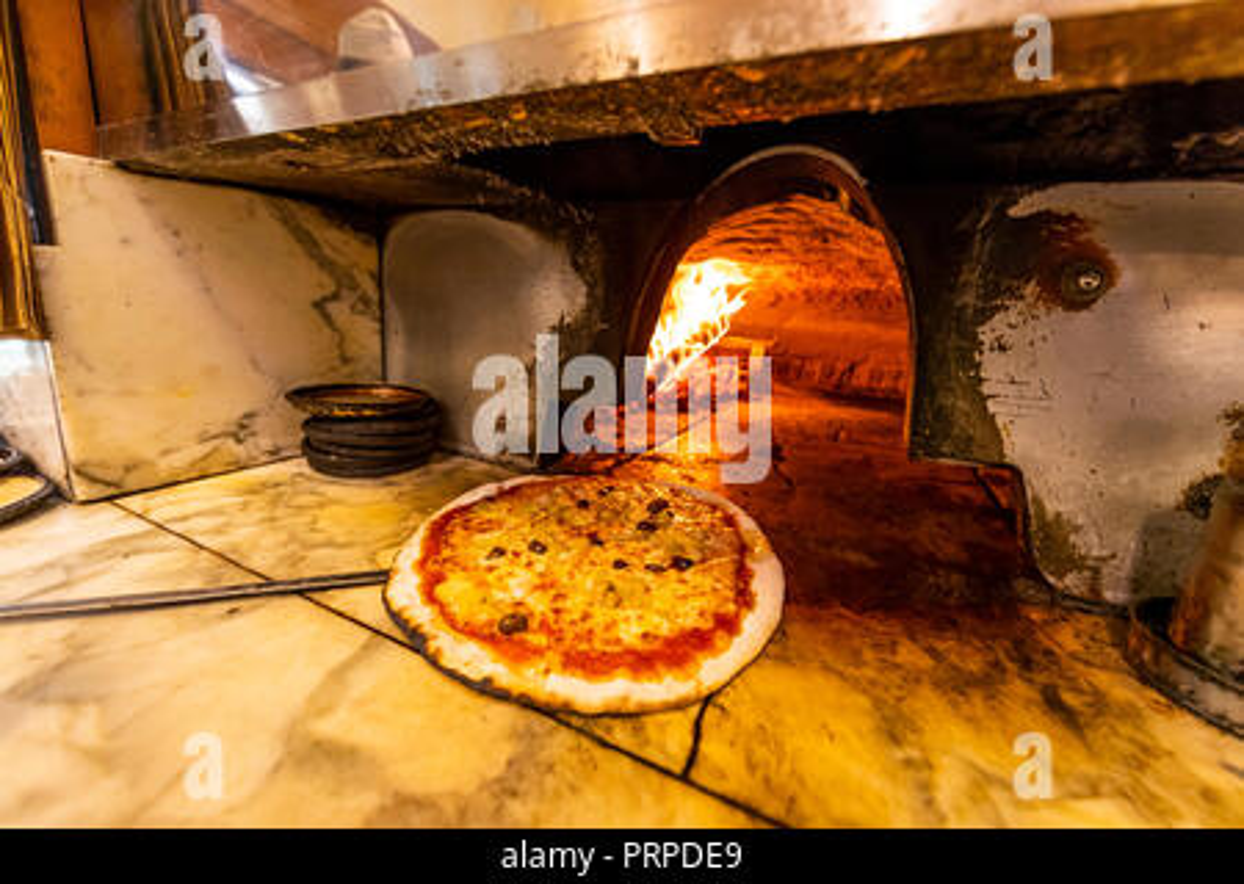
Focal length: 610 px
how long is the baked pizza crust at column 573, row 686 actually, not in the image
27.2 centimetres

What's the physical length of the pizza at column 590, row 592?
34.1 centimetres

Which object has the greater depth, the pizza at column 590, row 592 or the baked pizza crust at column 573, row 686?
The pizza

